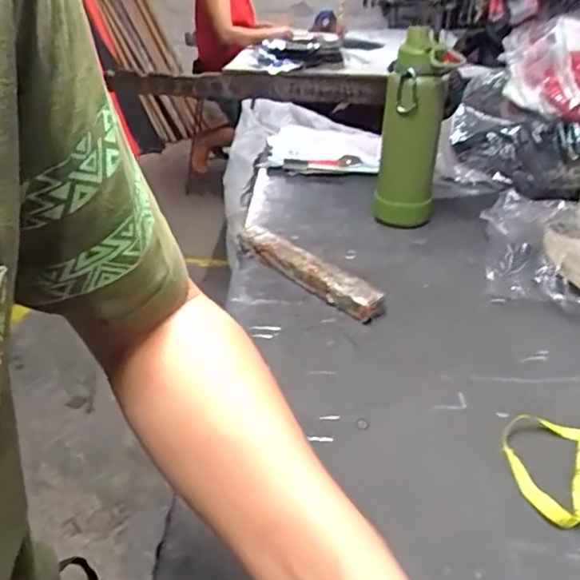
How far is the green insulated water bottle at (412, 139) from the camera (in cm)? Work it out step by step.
Edge pixels: (429, 27), (386, 224)
True size ≈ 32.5 cm
Size in pixels = √((429 - 386)² + (224 - 27)²) = 202 px
Focal length ≈ 590 px
Depth = focal length × true size / size in pixels = 590 × 32.5 / 202 = 94.9 cm
